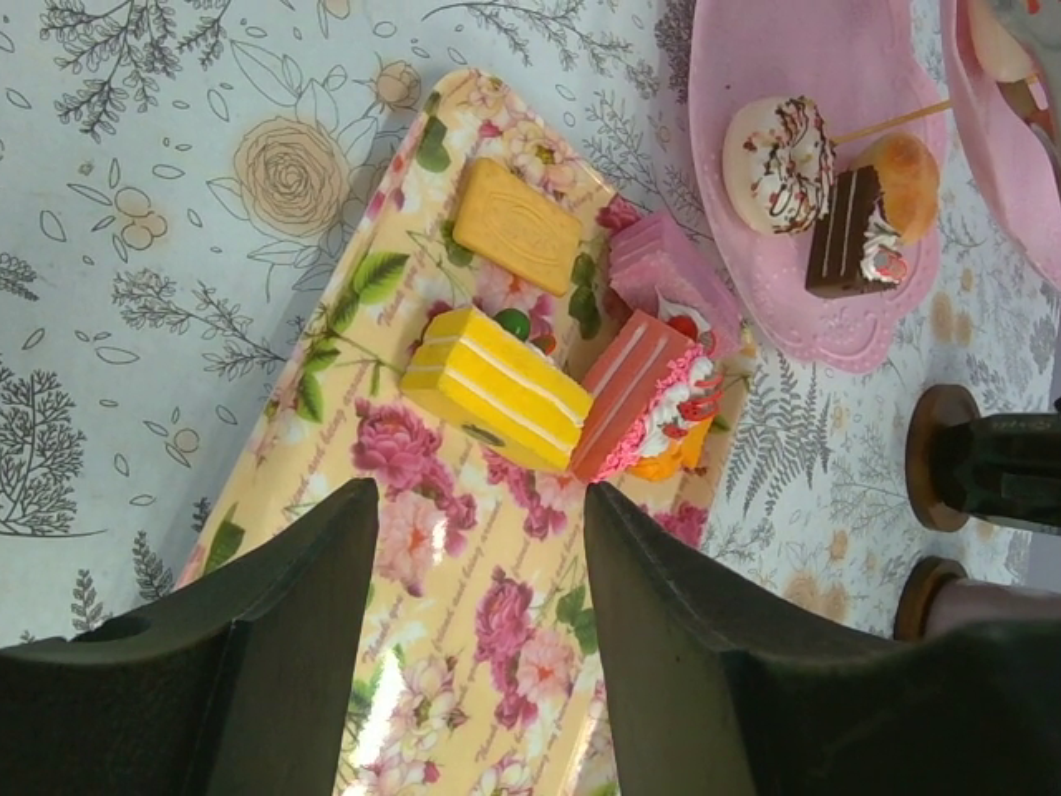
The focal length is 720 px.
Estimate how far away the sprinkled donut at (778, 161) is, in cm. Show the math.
Real size ≈ 6.4 cm
Edge pixels: (777, 97), (777, 232)
Size in pixels = 232 - 97 = 135 px
Distance from the camera = focal length · real size / size in pixels = 720 · 6.4 / 135 = 34.1 cm
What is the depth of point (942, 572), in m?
0.51
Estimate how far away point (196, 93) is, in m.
0.22
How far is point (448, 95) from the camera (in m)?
0.26
